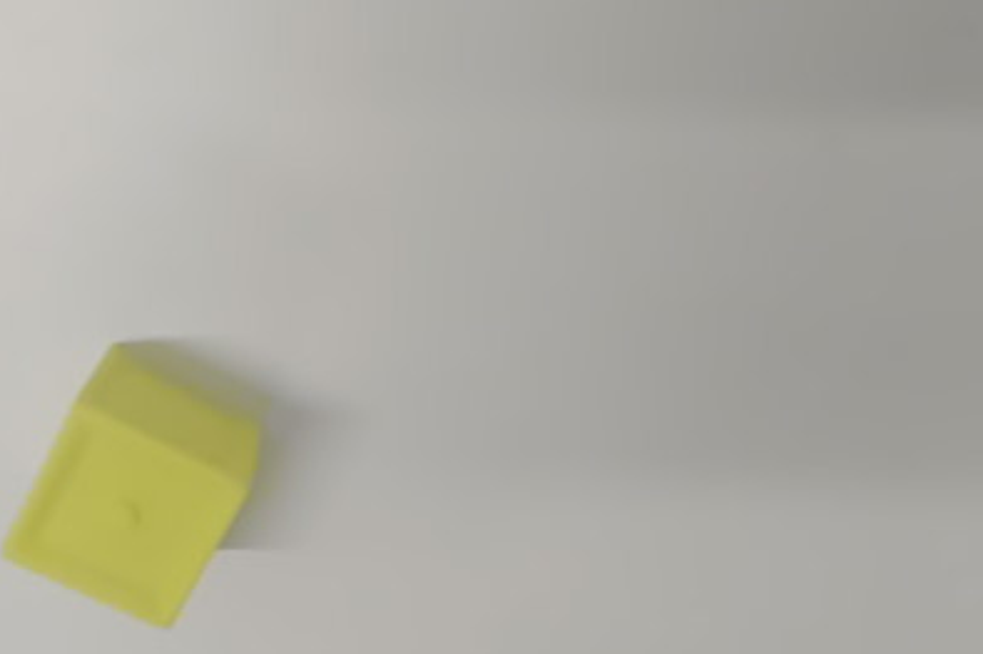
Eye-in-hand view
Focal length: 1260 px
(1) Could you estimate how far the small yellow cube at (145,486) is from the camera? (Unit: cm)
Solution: 35.6 centimeters
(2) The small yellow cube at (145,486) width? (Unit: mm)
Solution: 53 millimeters
